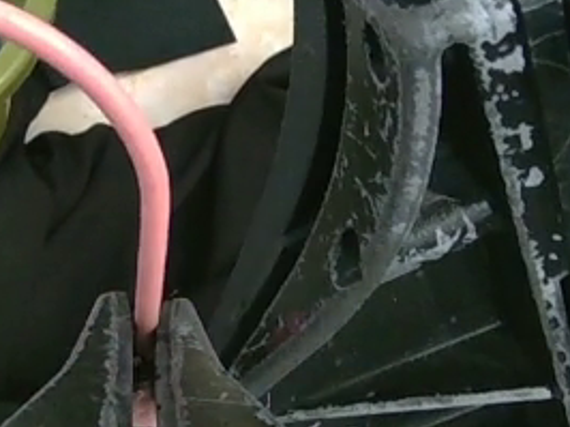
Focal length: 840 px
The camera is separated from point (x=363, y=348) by 140 millimetres.
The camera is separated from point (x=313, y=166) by 140 millimetres.
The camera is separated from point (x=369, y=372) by 144 millimetres.
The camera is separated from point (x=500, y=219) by 120 millimetres.
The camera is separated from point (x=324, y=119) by 135 millimetres.
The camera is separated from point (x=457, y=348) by 143 millimetres.
